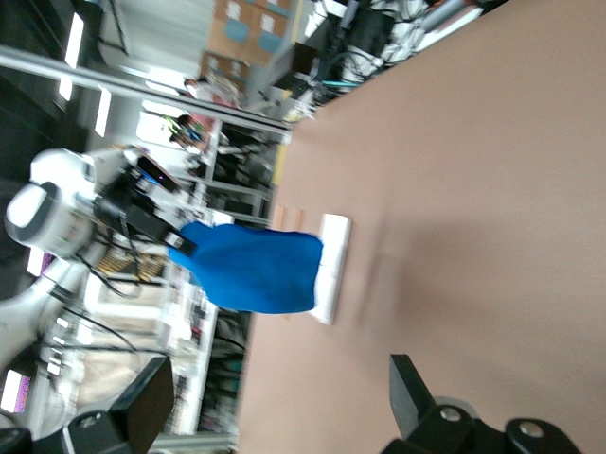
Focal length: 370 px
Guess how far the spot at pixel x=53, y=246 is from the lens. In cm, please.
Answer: about 50.2 centimetres
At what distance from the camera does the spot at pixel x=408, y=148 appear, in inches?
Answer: about 25.4 inches
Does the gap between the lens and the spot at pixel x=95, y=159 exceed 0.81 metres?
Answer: no
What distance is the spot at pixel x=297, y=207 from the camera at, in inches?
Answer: about 46.0 inches
